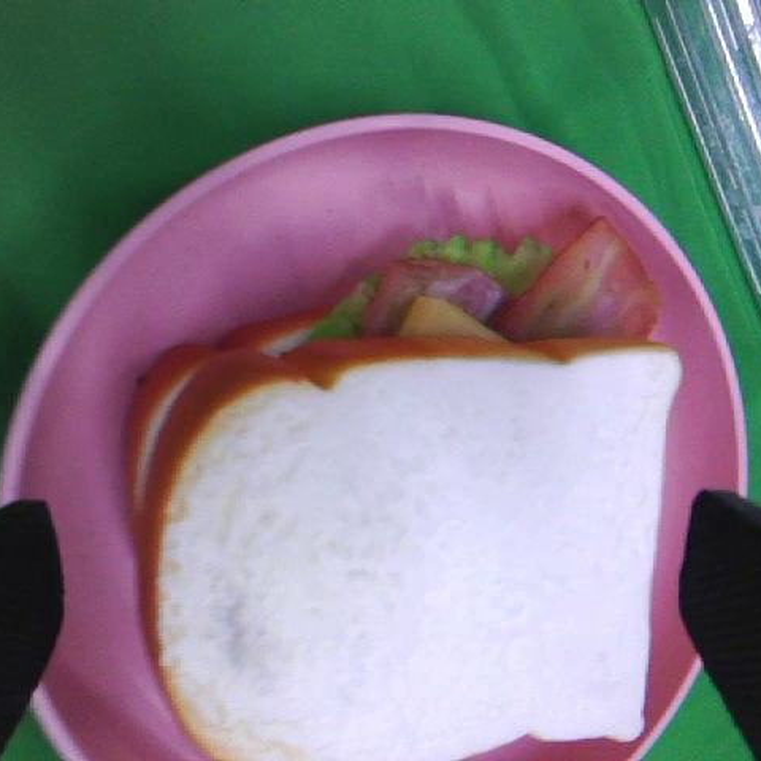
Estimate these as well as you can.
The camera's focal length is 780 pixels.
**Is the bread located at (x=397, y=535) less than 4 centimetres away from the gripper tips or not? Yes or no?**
No.

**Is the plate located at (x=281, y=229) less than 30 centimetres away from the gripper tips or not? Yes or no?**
Yes.

